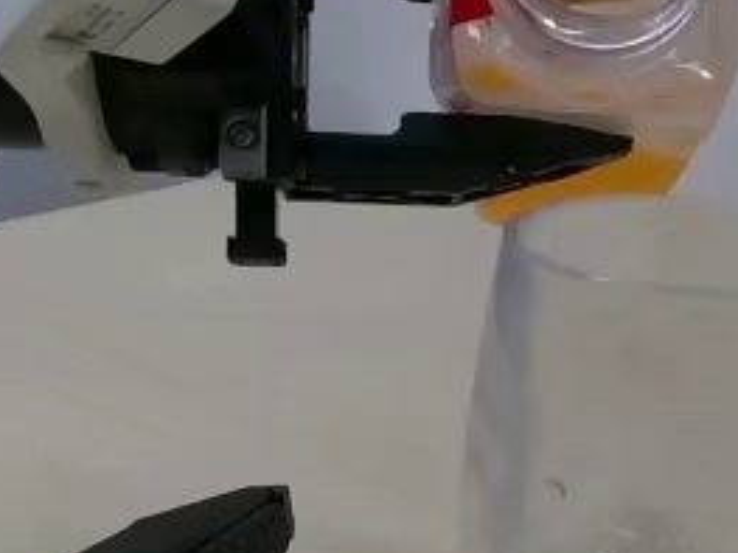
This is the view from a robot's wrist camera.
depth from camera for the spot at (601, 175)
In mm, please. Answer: Somewhere near 249 mm.
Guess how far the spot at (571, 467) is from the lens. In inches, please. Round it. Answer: About 7 in from the camera.
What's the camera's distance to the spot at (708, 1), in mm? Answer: Approximately 219 mm.
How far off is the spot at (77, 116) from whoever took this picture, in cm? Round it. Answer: It's roughly 22 cm from the lens.
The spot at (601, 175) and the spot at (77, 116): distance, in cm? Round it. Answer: It comes to 11 cm.
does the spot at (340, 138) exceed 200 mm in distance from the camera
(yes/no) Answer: yes
